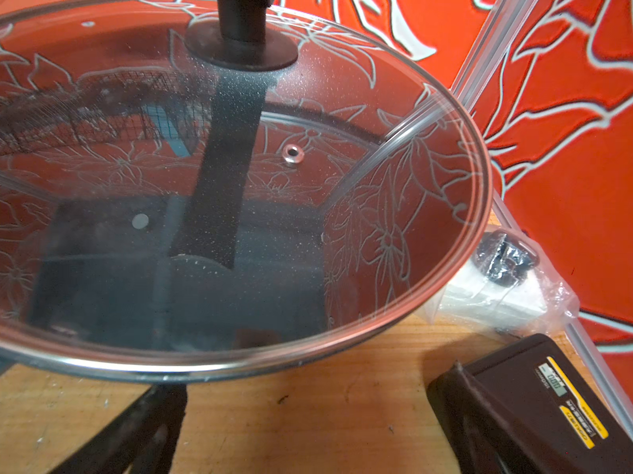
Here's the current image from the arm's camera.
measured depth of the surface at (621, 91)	24.8 cm
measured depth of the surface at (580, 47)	28.2 cm
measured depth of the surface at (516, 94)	35.8 cm
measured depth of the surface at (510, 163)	36.4 cm
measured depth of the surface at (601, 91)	26.4 cm
